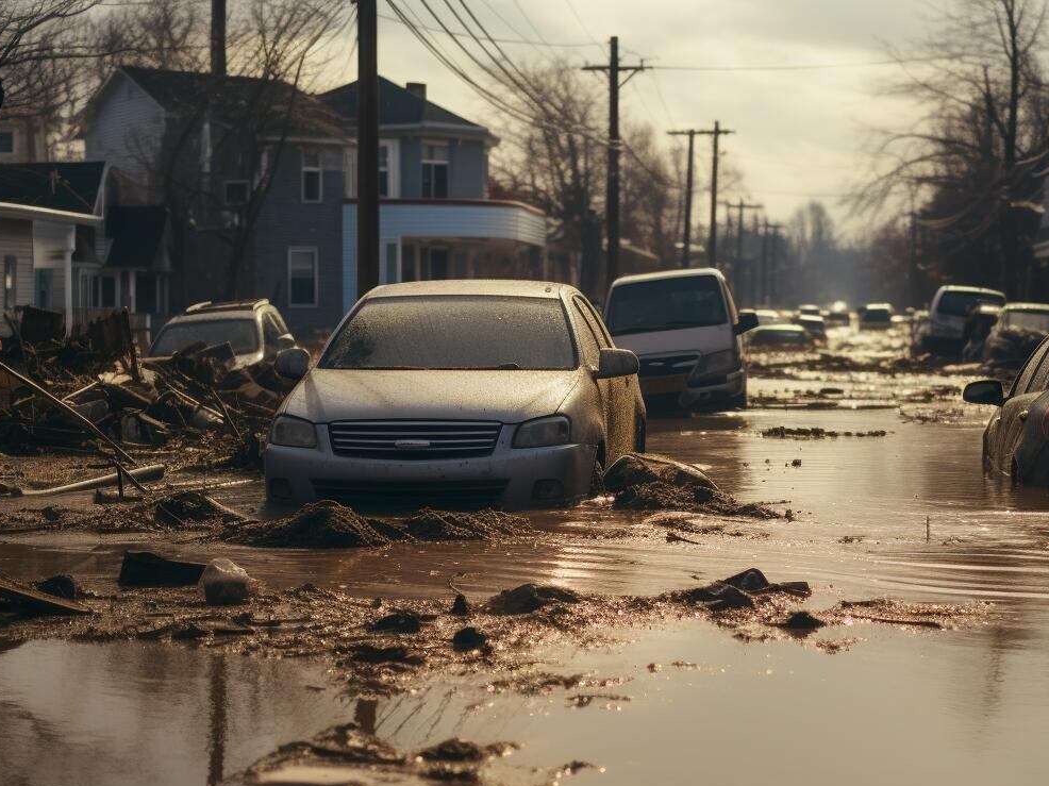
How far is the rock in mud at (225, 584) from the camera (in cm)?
808.6
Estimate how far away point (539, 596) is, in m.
7.91
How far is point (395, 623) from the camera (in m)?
7.39
